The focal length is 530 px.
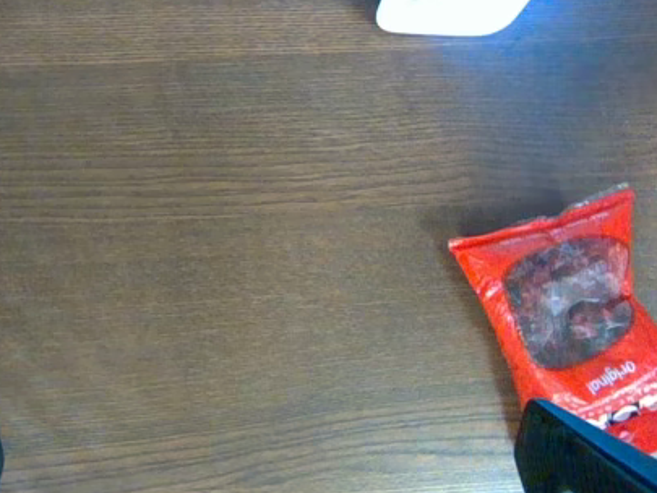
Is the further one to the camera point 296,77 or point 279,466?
point 296,77

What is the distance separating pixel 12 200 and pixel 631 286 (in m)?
0.39

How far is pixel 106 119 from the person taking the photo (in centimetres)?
32.9

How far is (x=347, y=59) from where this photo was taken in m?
0.36

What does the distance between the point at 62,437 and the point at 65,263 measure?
10.8 cm

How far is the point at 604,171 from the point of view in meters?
0.38

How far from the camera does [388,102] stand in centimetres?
36.2

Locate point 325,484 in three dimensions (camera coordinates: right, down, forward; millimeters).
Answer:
(-3, 150, 334)

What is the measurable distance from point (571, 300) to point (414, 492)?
6.07 inches

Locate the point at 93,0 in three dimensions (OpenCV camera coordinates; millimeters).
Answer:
(-157, -165, 334)

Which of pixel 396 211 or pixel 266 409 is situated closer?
pixel 266 409

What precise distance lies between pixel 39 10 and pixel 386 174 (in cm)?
25.6

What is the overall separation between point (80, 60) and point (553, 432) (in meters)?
0.35

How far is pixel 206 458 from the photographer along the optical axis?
0.32 meters

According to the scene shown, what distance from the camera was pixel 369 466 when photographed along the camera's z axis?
1.114 feet

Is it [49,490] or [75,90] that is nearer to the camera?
[49,490]

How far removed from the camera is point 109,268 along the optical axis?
322 millimetres

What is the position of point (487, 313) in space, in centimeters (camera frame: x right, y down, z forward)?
(9.7, 4.2, 33.9)

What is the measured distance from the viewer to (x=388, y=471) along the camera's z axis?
13.44 inches

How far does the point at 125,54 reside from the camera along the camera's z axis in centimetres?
33.5

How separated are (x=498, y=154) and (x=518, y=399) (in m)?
0.16
